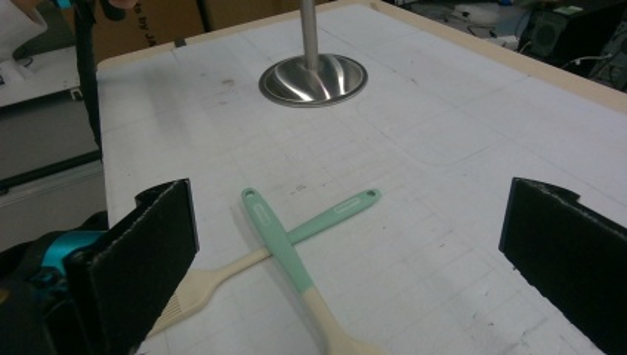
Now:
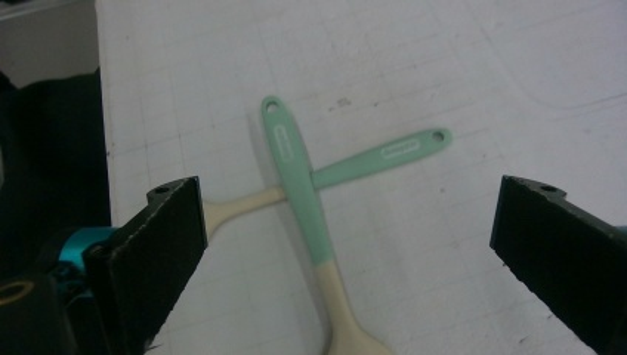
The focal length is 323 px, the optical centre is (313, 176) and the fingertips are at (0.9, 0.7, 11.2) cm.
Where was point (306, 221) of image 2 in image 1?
[289, 264]
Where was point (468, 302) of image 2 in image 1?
[426, 298]
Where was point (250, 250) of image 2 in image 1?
[246, 301]
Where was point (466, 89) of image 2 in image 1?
[382, 165]
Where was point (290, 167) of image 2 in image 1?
[270, 231]
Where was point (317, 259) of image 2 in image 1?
[301, 288]
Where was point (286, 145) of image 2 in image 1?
[264, 215]
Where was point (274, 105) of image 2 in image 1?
[251, 194]
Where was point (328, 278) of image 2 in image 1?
[314, 300]
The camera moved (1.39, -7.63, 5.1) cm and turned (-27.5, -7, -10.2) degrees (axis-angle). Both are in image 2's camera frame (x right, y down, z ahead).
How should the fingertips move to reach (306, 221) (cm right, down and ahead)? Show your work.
Same point in image 1: (289, 264)
Lens distortion: small
Without the rotation = (289, 264) rotated by (27.5, 7, 10.2) degrees = (328, 104)
Parallax in y = 104 − 221 = -117 px
Pixels from centre = 104 − 176 = -72 px
Depth = (focal length × move down − pixels from centre × move ahead) / parallax = (323 × (-7.63) − (-72) × 5.1) / (-117) = (-2464.49 − (-367.2)) / (-117) = -2097.29 / (-117) = 17.9 cm
Right of the camera = (x − centre x) × depth / focal length = (306 − 313) × 17.9 / 323 = -0.4 cm
Down from the camera = (y − centre y) × depth / focal length = (221 − 176) × 17.9 / 323 = 2.5 cm
Offset = (right, down, depth) − fingertips = (-0.4, 2.5, 17.9) − (0.9, 0.7, 11.2) = (-1.3, 1.8, 6.7) cm
Is that point where the fingertips would close? no
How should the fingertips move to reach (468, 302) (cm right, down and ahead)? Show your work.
Same point in image 1: (426, 298)
Lens distortion: small
Without the rotation = (426, 298) rotated by (27.5, 7, 10.2) degrees = (453, 161)
Parallax in y = 161 − 302 = -141 px
Pixels from centre = 161 − 176 = -15 px
Depth = (focal length × move down − pixels from centre × move ahead) / parallax = (323 × (-7.63) − (-15) × 5.1) / (-141) = (-2464.49 − (-76.5)) / (-141) = -2387.99 / (-141) = 16.9 cm
Right of the camera = (x − centre x) × depth / focal length = (468 − 313) × 16.9 / 323 = 8.1 cm
Down from the camera = (y − centre y) × depth / focal length = (302 − 176) × 16.9 / 323 = 6.6 cm
Offset = (right, down, depth) − fingertips = (8.1, 6.6, 16.9) − (0.9, 0.7, 11.2) = (7.2, 5.9, 5.7) cm
Is that point where the fingertips would close? no
